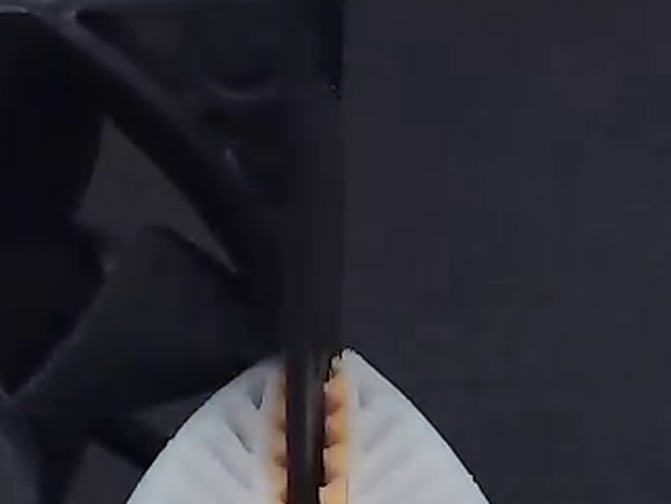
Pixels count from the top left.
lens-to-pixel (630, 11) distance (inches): 11.7
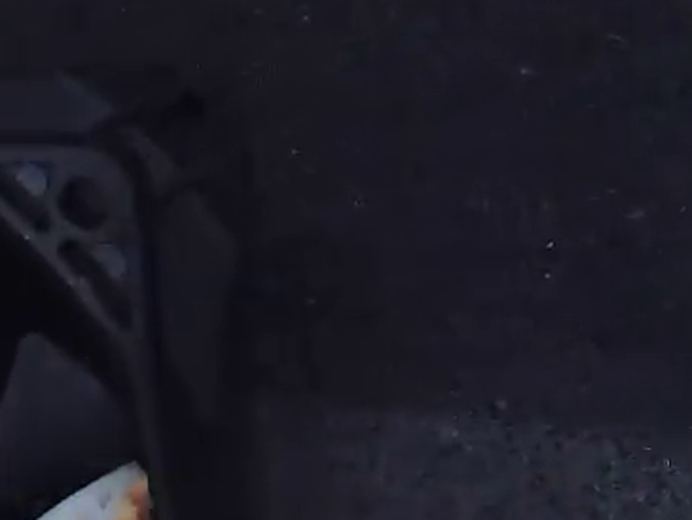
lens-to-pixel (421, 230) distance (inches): 4.4
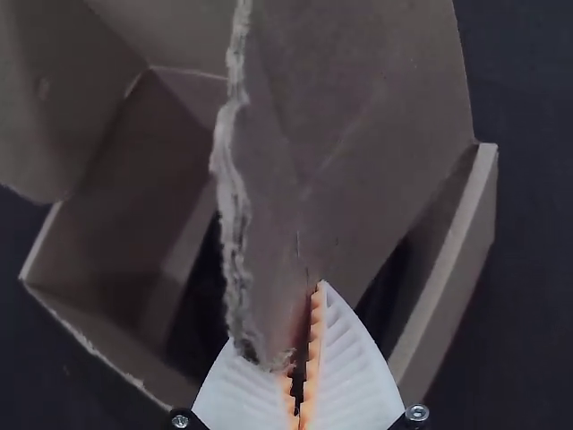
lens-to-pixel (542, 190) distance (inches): 9.0
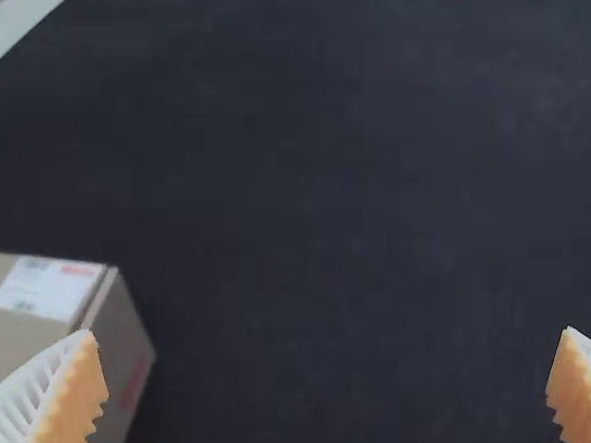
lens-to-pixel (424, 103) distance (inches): 23.6
